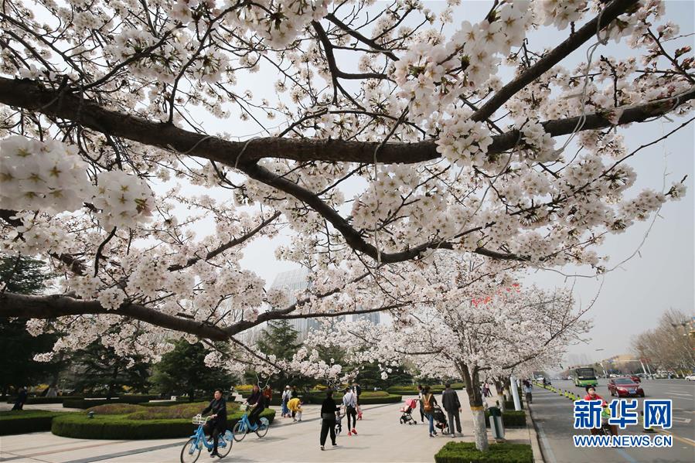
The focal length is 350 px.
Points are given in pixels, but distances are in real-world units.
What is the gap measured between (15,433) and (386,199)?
1710 cm

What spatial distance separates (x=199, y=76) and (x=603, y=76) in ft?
12.2

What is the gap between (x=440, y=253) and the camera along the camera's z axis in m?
9.19

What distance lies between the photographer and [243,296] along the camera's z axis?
4.72m

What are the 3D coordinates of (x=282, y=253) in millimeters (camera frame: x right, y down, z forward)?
(-1152, 398, 6141)

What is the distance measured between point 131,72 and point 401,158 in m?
2.16

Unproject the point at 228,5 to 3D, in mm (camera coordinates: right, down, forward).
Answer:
(-888, -1684, 2582)

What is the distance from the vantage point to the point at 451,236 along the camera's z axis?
2.93 metres

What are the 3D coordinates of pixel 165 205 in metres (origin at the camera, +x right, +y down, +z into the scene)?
(-3.56, -0.52, 6.79)

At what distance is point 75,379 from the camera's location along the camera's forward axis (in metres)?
27.8

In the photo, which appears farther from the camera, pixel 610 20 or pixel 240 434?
pixel 240 434

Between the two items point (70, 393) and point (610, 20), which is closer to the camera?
point (610, 20)

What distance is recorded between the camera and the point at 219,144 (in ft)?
8.23

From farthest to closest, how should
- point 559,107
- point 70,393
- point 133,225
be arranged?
point 70,393 > point 559,107 > point 133,225

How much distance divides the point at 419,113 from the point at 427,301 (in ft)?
17.2

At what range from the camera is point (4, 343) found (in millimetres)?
17625

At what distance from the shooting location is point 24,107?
2121 millimetres

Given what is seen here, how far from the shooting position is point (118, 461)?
24.7ft

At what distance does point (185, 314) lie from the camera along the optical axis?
5.23m

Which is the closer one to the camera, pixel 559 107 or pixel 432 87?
pixel 432 87

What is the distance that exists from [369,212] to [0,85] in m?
2.38

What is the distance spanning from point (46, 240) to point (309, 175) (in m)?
2.16

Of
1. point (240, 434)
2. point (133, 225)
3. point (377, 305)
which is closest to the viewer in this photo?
point (133, 225)
